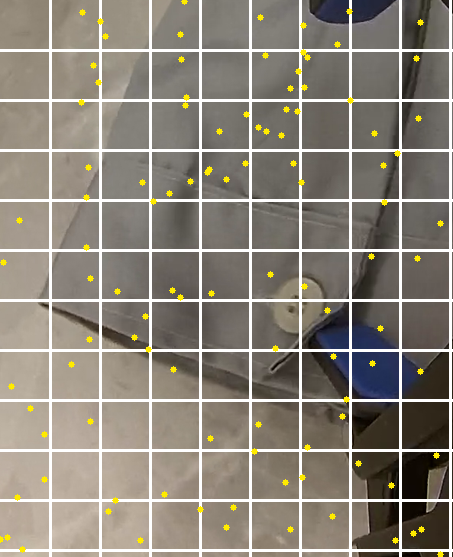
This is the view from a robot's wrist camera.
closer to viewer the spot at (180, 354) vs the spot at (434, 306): spot at (434, 306)
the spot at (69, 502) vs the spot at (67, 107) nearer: spot at (69, 502)
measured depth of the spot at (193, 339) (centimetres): 19.9
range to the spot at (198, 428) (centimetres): 19.7
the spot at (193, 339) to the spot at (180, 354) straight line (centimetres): 0.7
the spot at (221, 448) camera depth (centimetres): 19.2
